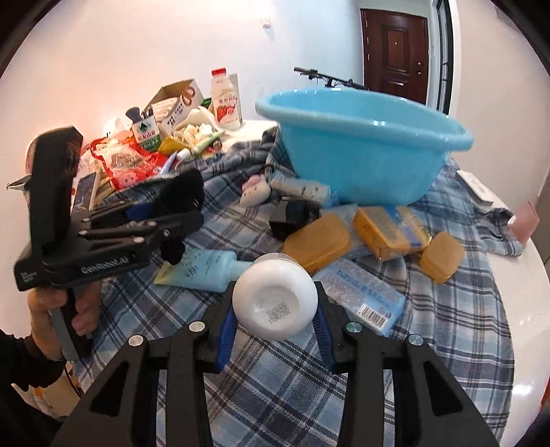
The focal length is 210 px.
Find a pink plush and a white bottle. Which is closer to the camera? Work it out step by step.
Pink plush: at (254, 191), depth: about 25.5 cm
White bottle: at (275, 296), depth: about 9.2 cm
Compare the depths: 9.2 < 25.5
Answer: white bottle
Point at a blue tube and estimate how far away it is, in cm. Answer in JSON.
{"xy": [206, 272], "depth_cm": 18.3}
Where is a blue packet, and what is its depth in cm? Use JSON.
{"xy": [364, 296], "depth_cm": 14.8}
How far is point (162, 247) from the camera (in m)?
0.18
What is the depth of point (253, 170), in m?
0.30
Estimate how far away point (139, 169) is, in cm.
35.7
